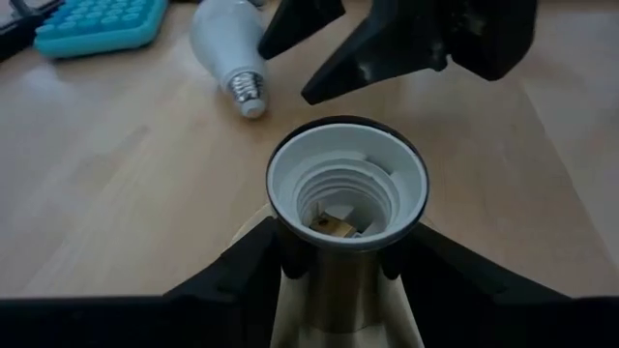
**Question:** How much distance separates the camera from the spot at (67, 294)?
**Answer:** ~14.3cm

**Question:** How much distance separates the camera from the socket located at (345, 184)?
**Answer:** ~8.8cm

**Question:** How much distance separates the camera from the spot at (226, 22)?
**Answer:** ~21.1cm

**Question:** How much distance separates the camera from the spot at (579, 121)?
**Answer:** ~19.0cm

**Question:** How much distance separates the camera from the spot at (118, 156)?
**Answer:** ~20.2cm

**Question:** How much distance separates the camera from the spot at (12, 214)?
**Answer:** ~17.7cm

